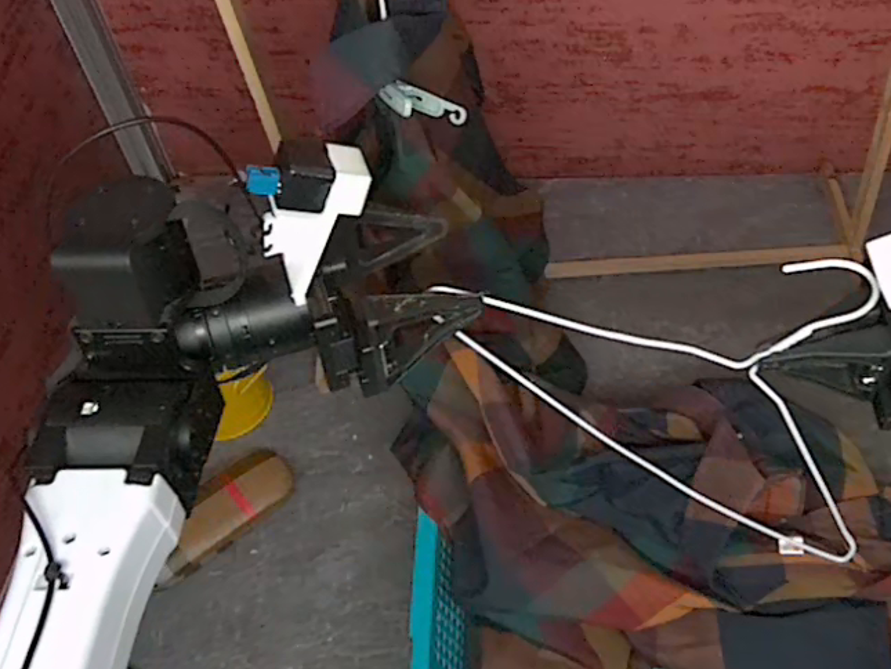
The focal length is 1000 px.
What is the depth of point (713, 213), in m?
1.219
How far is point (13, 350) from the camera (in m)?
0.957
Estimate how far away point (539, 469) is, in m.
0.780
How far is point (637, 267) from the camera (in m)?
1.120
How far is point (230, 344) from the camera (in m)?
0.580
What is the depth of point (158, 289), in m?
0.536
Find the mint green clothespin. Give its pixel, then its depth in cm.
(404, 98), 70.1 cm
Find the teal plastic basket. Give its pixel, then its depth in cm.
(444, 642), 80.9 cm
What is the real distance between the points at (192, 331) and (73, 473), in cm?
10.6
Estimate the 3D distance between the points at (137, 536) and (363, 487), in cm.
49.5
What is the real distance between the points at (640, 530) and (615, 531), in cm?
2.4
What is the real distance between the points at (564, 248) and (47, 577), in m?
0.768
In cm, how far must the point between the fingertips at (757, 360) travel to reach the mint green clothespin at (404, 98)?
30.5
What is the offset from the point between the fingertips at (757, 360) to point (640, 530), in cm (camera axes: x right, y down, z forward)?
-6.4, 15.4, 19.5
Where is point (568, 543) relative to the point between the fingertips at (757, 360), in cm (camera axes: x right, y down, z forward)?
-12.2, 16.1, 18.0
